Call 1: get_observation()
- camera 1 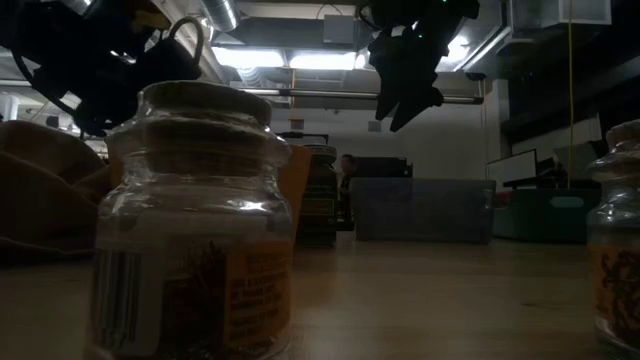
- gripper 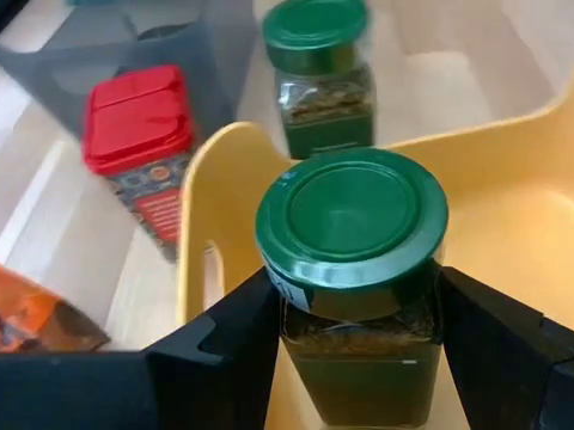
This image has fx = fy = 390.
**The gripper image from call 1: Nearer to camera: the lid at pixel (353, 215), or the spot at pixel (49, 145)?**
The lid at pixel (353, 215).

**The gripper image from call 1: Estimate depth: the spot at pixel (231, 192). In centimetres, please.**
Approximately 17.4 cm.

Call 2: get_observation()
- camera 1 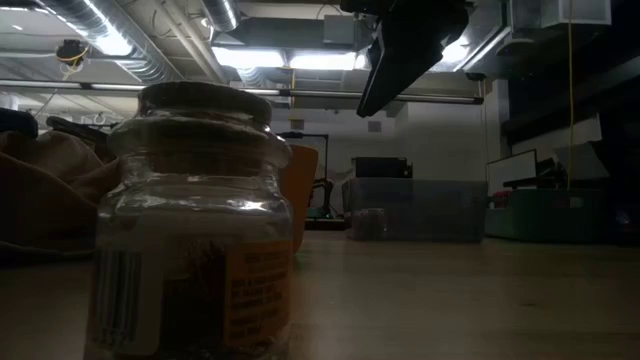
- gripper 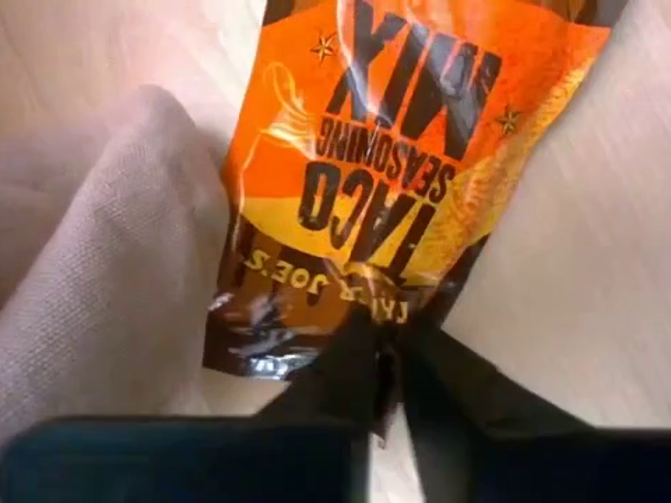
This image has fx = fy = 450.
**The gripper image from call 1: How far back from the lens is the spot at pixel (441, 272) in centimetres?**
Approximately 9.7 cm.

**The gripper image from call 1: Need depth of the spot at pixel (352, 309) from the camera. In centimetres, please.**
Approximately 7.8 cm.

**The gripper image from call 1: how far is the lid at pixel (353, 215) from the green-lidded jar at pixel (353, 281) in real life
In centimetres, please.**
Approximately 1.6 cm.

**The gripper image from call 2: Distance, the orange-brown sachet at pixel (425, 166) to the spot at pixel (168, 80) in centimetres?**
Approximately 6.3 cm.

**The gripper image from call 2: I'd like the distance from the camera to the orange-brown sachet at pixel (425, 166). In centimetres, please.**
Approximately 9.7 cm.

